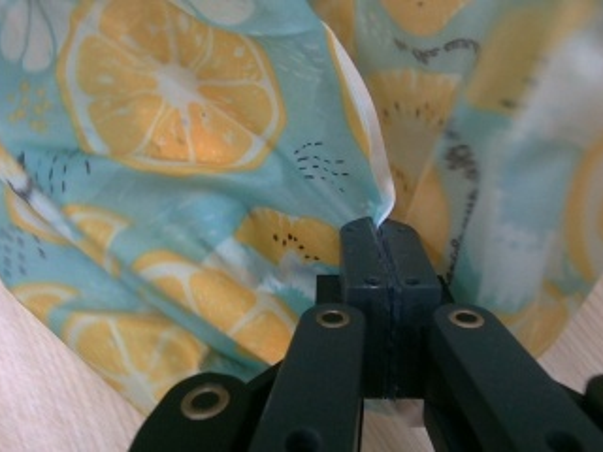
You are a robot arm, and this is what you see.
If I'm looking through this camera, how far away is the spot at pixel (298, 349)?
6.3 cm
Which has more distance from the camera: the spot at pixel (234, 238) or the spot at pixel (16, 123)?
The spot at pixel (16, 123)
Let me know the depth of the cloth at (185, 142).
12.7 cm
Say the depth of the spot at pixel (466, 240).
8.6 cm
Determine whether the spot at pixel (98, 258) is positioned at a distance of less than 21 cm from the camera. (yes/no)
Yes
Given 11 cm, is the spot at pixel (387, 388) nearer the camera than that? (yes/no)
Yes
How far away does the spot at pixel (102, 53) sit from the point where this was shot?
14.2 cm
